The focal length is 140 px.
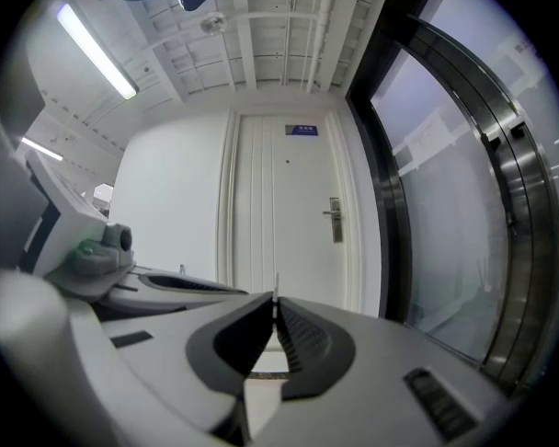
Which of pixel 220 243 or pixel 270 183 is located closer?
pixel 220 243

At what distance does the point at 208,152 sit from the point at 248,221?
2.253 ft

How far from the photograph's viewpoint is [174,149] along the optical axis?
1.008 metres

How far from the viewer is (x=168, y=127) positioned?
105.4cm

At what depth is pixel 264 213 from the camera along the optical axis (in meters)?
0.980

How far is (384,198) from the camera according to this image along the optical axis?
91.2 cm

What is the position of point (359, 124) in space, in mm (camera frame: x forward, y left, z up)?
(1050, -768, 940)

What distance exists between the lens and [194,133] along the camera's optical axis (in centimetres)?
103.4

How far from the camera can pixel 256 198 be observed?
0.997 m

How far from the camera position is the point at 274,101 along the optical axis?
1.105 m

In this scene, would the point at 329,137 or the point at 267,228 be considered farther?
the point at 329,137

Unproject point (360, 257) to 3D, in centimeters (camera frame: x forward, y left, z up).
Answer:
(89.3, -57.8, -24.5)

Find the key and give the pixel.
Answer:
(276, 292)

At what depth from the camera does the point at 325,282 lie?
914 millimetres

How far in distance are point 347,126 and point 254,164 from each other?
96.6 cm

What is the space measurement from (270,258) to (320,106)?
1.505 meters

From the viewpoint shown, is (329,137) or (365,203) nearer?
(365,203)

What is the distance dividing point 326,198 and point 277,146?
0.587 meters
